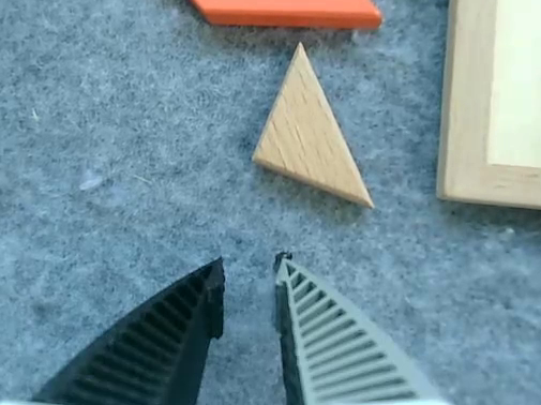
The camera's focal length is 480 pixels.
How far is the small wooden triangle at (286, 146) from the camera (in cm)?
12.7
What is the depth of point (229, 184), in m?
0.14
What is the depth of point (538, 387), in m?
0.12
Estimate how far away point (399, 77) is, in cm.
13.5
